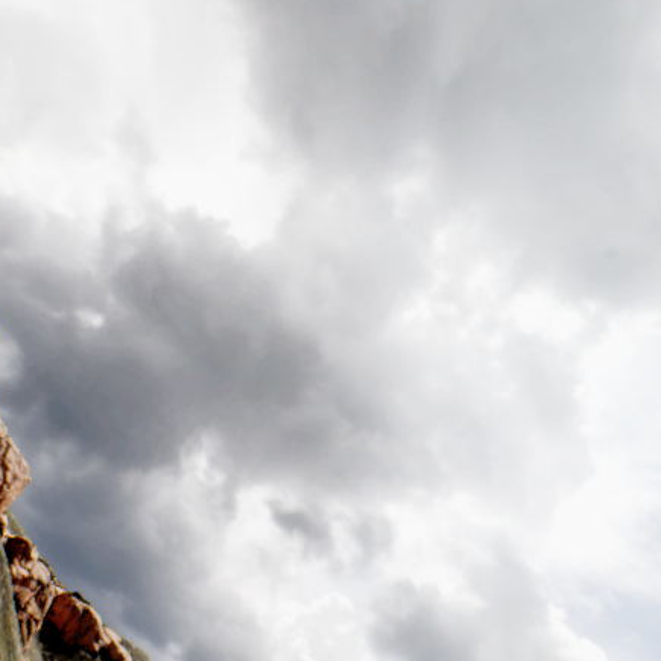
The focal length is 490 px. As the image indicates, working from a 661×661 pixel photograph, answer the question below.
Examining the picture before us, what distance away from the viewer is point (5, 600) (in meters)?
46.6

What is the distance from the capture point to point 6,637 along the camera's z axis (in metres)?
44.2

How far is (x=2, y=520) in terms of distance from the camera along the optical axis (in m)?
56.7

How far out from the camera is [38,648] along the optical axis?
5897cm

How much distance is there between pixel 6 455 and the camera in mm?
52546

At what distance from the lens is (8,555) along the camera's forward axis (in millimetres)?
55395
